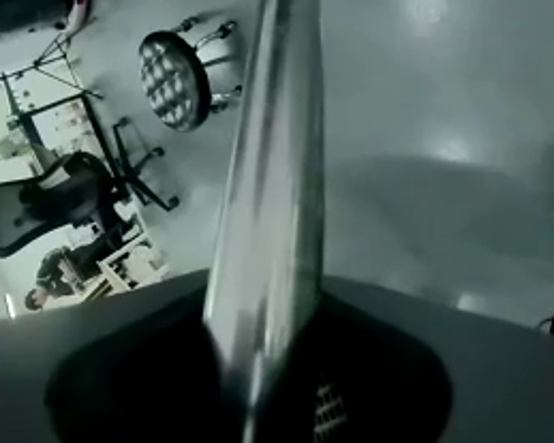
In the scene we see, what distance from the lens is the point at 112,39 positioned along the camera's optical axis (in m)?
1.386

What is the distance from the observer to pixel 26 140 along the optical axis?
2002mm

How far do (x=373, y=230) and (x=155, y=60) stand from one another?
0.876m

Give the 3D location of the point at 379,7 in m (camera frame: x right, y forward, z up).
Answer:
(0.238, 0.582, 0.452)

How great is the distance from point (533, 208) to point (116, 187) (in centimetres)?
206.2

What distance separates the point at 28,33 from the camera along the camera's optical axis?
1.482 meters

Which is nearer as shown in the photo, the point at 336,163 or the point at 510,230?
the point at 510,230

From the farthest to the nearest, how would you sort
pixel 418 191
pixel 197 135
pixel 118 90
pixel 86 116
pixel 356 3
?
pixel 86 116 → pixel 118 90 → pixel 197 135 → pixel 418 191 → pixel 356 3

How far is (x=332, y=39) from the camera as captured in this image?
700mm

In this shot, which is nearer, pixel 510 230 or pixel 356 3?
pixel 356 3

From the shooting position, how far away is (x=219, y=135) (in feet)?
4.182

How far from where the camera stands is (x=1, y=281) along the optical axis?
555.8 centimetres

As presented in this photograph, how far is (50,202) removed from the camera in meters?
1.449

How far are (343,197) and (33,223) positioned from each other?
1415 mm

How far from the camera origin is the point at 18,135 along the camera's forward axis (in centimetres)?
195.5

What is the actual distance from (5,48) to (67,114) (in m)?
0.902

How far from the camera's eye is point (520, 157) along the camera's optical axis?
2.029 ft

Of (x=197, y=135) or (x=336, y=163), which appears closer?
(x=336, y=163)

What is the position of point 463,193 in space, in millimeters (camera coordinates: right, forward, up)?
(468, 769, 46)

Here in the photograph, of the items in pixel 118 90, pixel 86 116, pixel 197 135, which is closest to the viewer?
pixel 197 135

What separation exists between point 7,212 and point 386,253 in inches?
66.93

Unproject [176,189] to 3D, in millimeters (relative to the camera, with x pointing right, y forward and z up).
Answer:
(-596, 1888, 172)

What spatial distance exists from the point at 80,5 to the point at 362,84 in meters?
1.574
